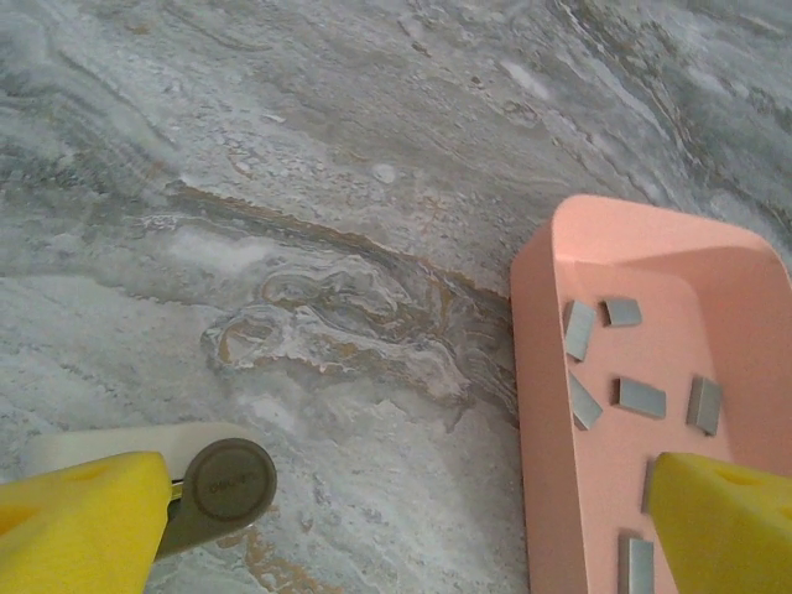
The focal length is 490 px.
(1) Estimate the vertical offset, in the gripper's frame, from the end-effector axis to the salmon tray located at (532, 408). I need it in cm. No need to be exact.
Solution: Go 5 cm down.
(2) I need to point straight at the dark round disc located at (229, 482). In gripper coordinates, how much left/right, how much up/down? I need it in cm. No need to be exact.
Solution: It's 5 cm left and 4 cm down.
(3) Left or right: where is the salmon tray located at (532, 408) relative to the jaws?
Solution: Right, that's it.
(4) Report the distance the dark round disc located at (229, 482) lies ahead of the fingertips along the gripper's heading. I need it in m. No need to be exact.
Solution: That'd be 0.03 m.
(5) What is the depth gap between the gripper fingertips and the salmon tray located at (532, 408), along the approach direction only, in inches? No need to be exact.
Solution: 3 in in the pointing direction.
